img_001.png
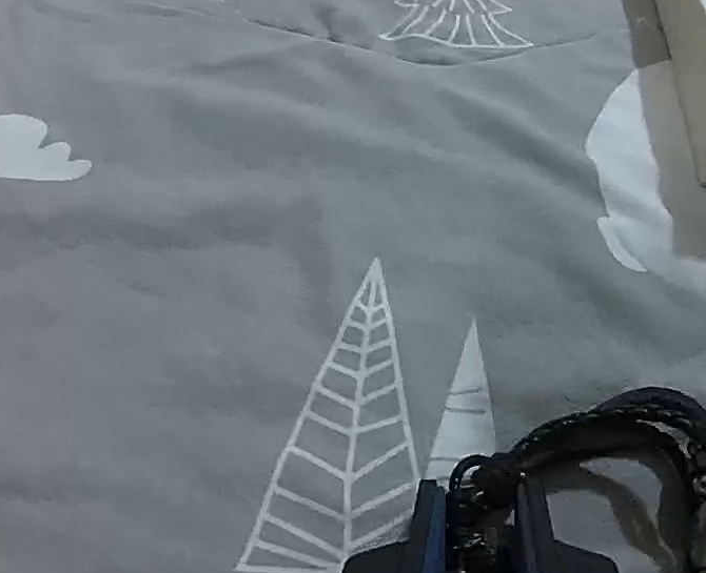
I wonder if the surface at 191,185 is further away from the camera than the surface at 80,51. no
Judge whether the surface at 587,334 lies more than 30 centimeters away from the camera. no
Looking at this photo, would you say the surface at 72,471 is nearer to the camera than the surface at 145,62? yes
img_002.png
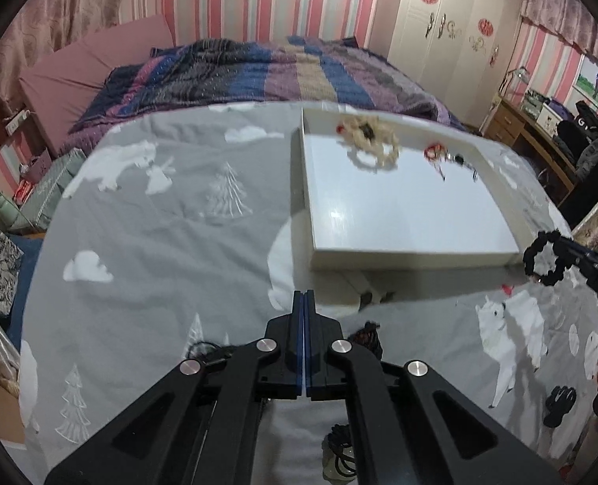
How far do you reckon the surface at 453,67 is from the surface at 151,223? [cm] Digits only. 290.2
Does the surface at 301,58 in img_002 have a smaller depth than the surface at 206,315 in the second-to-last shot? no
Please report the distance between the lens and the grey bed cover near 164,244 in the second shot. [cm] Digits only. 20.4
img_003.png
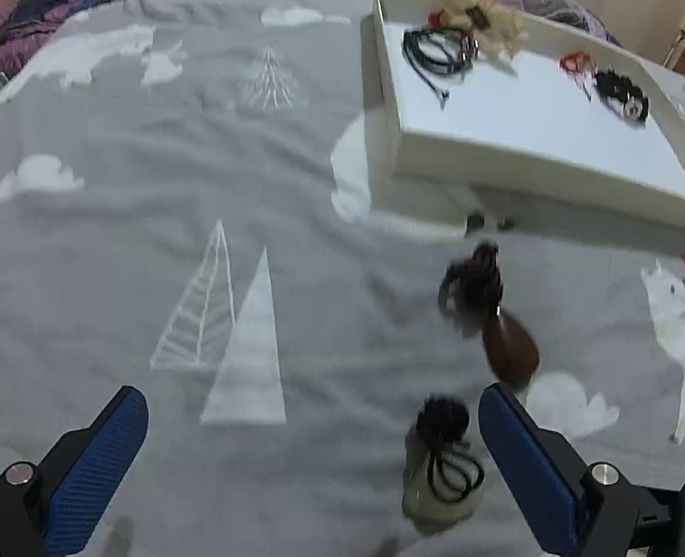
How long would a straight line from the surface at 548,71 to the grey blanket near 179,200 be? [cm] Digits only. 35.8
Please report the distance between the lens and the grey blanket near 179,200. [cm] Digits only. 20.3
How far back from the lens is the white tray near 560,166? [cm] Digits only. 20.6
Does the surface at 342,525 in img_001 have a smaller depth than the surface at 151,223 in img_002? yes
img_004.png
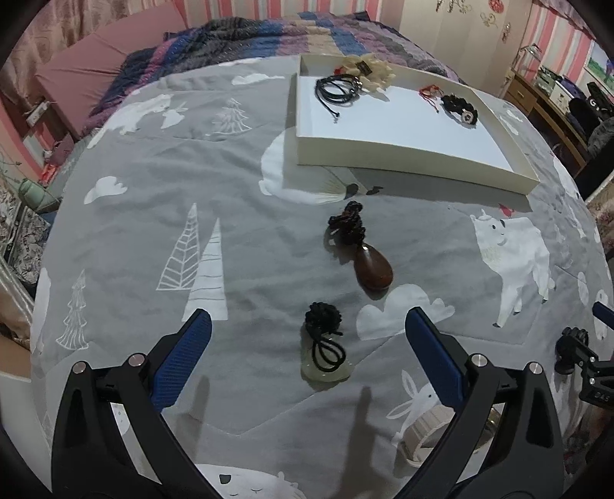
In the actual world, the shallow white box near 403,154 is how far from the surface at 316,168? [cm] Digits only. 8.2
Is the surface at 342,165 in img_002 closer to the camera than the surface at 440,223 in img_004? no
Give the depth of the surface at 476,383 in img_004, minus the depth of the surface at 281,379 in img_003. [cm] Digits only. -11.3
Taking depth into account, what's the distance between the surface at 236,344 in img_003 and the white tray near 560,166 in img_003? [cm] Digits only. 20.0
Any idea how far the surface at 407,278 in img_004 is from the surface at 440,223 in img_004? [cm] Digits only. 6.8
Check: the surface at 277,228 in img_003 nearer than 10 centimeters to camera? no
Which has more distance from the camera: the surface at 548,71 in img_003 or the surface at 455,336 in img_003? surface at 548,71 in img_003
